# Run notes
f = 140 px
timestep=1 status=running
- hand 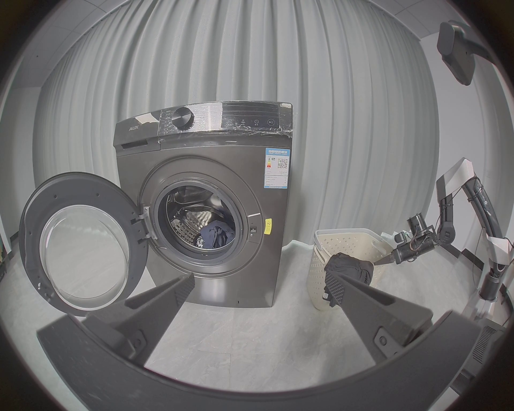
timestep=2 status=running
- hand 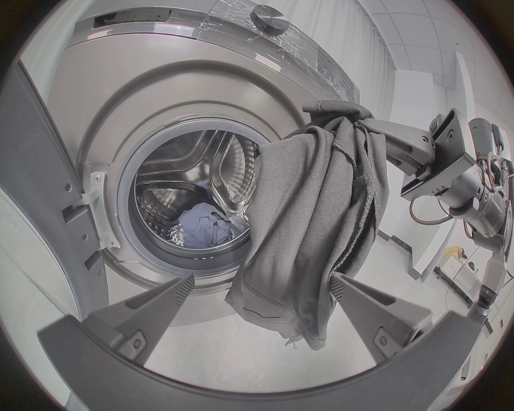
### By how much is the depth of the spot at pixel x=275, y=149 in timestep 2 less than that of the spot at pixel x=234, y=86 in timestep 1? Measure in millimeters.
577 mm.

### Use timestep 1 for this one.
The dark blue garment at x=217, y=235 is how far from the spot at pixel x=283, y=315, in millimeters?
About 506 mm.

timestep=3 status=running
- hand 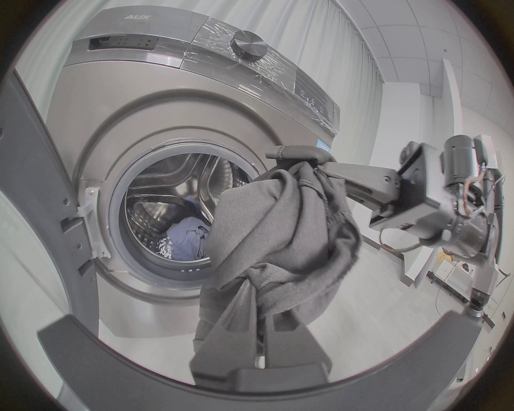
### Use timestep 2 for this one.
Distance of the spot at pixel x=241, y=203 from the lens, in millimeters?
About 609 mm.

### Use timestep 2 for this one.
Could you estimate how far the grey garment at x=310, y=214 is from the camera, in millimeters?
About 104 mm.

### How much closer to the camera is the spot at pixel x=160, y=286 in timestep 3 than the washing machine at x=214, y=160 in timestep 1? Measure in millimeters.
120 mm.

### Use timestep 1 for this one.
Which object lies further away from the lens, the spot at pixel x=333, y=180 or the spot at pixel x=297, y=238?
The spot at pixel x=297, y=238.

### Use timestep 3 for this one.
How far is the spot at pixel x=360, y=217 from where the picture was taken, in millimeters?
About 1999 mm.

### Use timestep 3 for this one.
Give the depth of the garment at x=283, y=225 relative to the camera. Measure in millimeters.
About 85 mm.

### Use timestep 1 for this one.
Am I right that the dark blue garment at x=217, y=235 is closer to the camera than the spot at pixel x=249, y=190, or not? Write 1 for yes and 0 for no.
0

